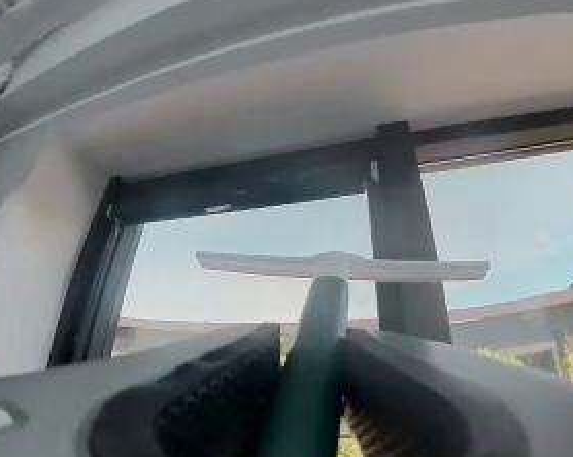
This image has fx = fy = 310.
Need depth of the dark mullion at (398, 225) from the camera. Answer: Roughly 0.559 meters from the viewpoint.
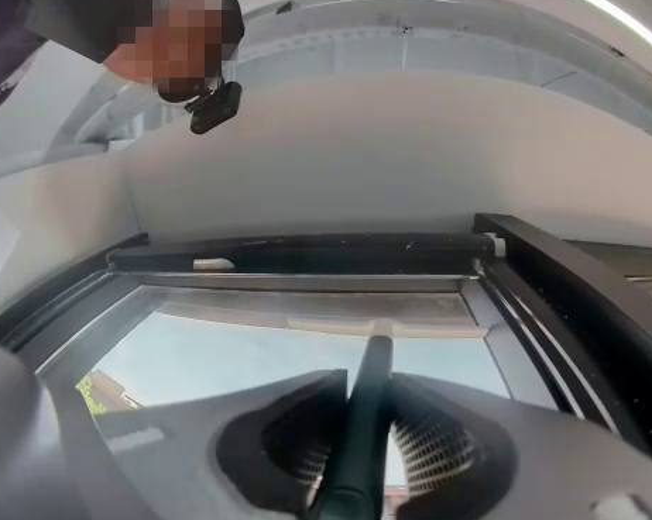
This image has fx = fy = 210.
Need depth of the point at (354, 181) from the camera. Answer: Roughly 0.355 meters from the viewpoint.
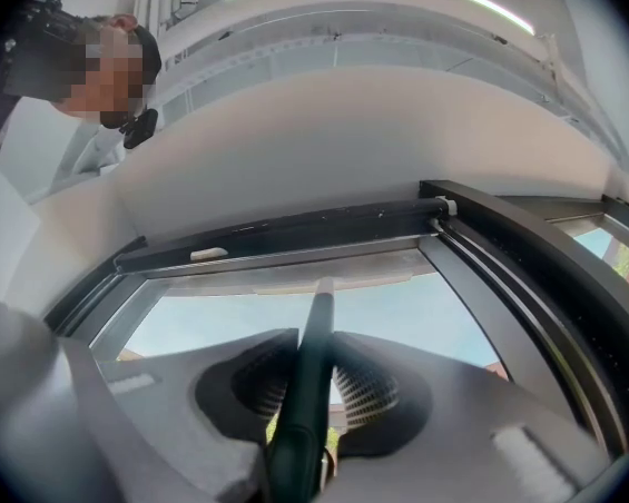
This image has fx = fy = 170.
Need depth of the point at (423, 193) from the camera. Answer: Roughly 0.304 meters from the viewpoint.
